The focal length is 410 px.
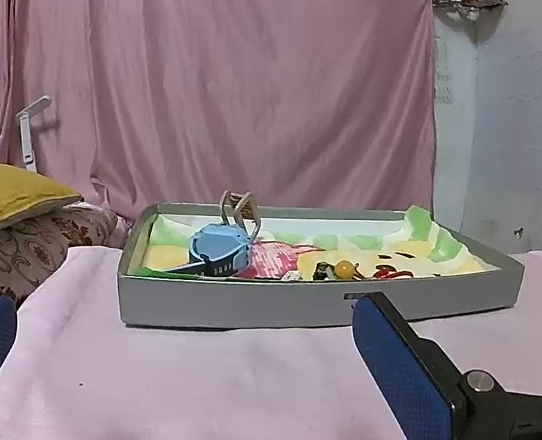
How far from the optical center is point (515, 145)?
129.4 cm

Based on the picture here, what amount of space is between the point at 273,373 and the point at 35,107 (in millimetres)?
1398

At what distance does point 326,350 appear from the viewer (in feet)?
0.847

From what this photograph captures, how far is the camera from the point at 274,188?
57.49 inches

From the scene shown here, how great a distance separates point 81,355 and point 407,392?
0.648 feet

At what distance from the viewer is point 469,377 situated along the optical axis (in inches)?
3.07

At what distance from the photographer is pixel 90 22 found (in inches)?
47.69

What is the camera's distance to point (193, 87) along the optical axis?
134.6 cm

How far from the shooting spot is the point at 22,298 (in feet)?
1.786

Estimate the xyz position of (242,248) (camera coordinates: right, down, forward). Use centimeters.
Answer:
(-2.4, 2.4, 33.6)

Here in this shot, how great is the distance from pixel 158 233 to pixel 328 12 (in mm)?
1188

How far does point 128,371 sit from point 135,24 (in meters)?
1.354

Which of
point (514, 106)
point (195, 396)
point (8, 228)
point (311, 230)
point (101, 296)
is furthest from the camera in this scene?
point (514, 106)

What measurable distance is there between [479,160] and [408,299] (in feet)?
4.846

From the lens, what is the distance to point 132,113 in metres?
1.328

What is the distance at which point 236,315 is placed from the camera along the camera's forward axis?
10.52 inches

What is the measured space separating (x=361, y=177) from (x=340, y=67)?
1.329ft

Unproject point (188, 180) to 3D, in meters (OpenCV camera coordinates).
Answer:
(-0.295, -0.139, 1.418)

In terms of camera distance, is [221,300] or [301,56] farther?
[301,56]

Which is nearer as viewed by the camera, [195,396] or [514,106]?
[195,396]

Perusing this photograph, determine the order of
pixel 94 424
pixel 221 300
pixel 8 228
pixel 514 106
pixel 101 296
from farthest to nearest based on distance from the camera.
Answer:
pixel 514 106 > pixel 8 228 > pixel 101 296 > pixel 221 300 > pixel 94 424

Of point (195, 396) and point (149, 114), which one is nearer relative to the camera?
point (195, 396)

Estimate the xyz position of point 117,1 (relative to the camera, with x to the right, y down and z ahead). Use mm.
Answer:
(-521, -779, 1216)
